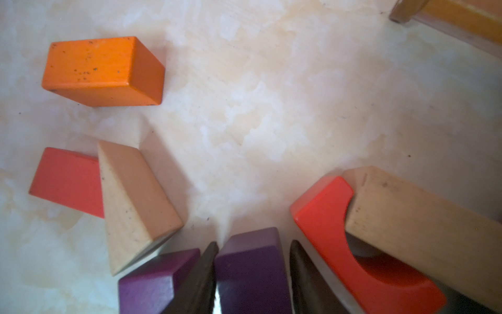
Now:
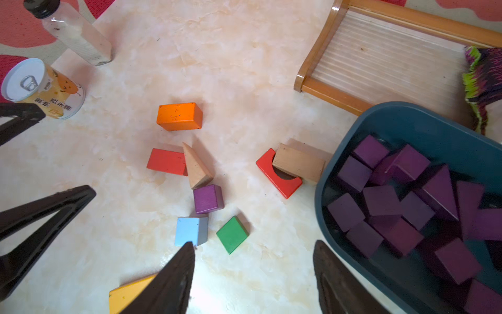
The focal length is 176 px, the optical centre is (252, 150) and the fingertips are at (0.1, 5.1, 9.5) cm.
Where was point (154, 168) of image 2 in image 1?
[47, 197]
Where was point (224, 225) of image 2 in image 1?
out of view
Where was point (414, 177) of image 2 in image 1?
out of view
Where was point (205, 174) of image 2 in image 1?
[151, 239]
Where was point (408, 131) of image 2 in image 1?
out of view
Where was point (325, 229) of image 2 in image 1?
out of view
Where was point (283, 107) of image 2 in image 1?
[355, 61]
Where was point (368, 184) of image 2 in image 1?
out of view
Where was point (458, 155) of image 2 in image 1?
out of view
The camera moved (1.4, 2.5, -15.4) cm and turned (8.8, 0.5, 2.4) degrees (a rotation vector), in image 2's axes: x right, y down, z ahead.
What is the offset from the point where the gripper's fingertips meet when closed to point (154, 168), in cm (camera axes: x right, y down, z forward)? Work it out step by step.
Match in image 1: (47, 197)
Lens distortion: small
Without the rotation = (47, 197) rotated by (-8.8, -0.5, -2.4) degrees = (34, 238)
Disparity in x = 34 - 154 = -120 px
Pixels from centre = 34 - 252 = -218 px
Depth = (focal length * move right - pixels from centre * move ahead) / disparity = (176 * 1.4 - (-218) * (-15.4)) / (-120) = (246.4 - 3357.2) / (-120) = -3110.8 / (-120) = 25.9 cm
Right of the camera: about -14.3 cm
Down from the camera: about 2.4 cm
Offset = (right, down, depth) - fingertips = (-14.3, 2.4, 25.9) - (0.1, 5.1, 9.5) = (-14.4, -2.7, 16.4) cm
Between the fingers? no
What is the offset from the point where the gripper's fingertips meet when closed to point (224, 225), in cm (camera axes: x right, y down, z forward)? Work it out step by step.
Match in image 1: out of view, so can't triangulate
Depth by eye: about 22.4 cm
Right of the camera: about -3.6 cm
Down from the camera: about 8.8 cm
Offset = (right, down, depth) - fingertips = (-3.6, 8.8, 22.4) - (0.1, 5.1, 9.5) = (-3.7, 3.7, 12.9) cm
Between the fingers? no
